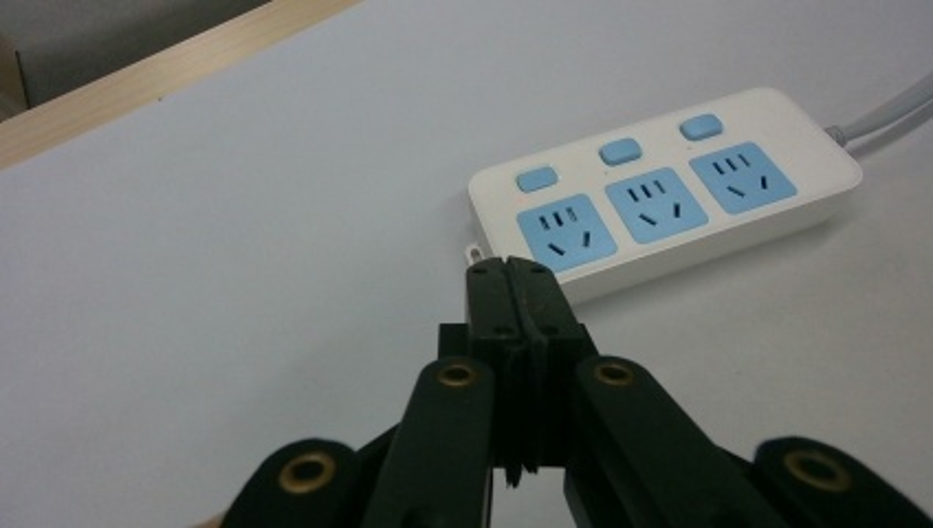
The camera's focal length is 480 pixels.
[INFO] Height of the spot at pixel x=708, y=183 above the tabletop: 3.3 centimeters
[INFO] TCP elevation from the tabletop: 10.3 centimeters
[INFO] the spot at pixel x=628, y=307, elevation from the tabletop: 0.0 centimeters
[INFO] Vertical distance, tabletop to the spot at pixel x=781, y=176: 3.2 centimeters
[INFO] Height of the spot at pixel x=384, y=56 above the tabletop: 0.0 centimeters
